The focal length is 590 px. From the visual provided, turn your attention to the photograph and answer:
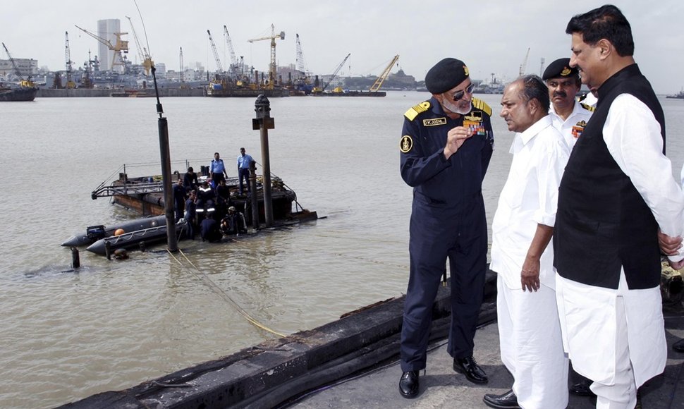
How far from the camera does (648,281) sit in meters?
2.32

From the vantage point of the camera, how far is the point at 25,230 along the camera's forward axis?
61.2ft

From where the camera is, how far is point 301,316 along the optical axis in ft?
34.9

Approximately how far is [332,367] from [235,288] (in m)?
9.26

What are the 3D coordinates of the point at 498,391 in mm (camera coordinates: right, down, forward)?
(924, 1099, 3469)

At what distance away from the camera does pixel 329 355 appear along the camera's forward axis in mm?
3754

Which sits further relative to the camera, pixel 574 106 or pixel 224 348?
pixel 224 348

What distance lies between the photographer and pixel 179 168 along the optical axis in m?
34.5

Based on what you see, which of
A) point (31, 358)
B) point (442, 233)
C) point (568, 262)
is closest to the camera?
point (568, 262)

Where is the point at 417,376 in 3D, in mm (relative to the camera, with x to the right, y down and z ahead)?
(441, 1008, 3459)

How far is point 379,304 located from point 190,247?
12038 mm

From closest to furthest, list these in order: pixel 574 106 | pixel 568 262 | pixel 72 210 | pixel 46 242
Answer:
pixel 568 262, pixel 574 106, pixel 46 242, pixel 72 210

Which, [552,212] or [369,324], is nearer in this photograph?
[552,212]

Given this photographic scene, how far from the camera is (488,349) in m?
4.05

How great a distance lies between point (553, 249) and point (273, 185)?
17337mm

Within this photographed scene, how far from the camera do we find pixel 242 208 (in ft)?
59.8

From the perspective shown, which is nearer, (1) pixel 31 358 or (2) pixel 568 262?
(2) pixel 568 262

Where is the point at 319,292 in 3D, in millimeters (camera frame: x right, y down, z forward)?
(-450, 1777, 11922)

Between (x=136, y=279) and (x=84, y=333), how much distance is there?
130 inches

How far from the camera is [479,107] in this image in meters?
3.73

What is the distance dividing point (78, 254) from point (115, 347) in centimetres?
570

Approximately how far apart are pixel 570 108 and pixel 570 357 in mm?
2463

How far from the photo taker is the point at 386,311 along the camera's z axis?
4.35m
